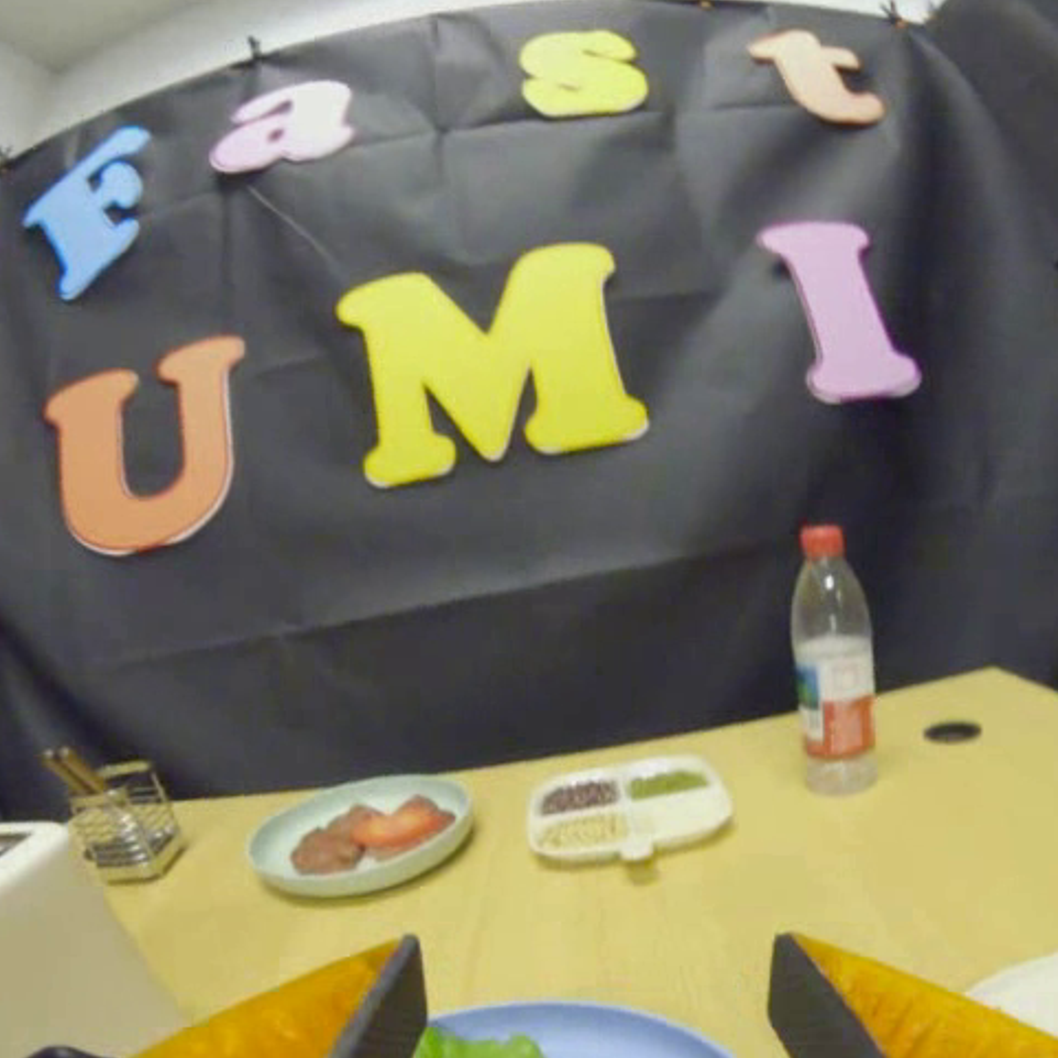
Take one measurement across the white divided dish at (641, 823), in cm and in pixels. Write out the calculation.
True size ≈ 16.4 cm
Edge pixels: (529, 830), (726, 794)
Apparent size = √((726 − 529)² + (830 − 794)²) = 200 px
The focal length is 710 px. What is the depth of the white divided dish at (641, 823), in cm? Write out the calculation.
Depth = focal length × true size / apparent size = 710 × 16.4 / 200 = 58.2 cm
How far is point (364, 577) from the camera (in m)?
0.84
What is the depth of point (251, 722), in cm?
83.5
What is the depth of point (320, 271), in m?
0.78
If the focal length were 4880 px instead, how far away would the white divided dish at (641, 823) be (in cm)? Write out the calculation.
Depth = focal length × true size / apparent size = 4880 × 16.4 / 200 = 400.2 cm
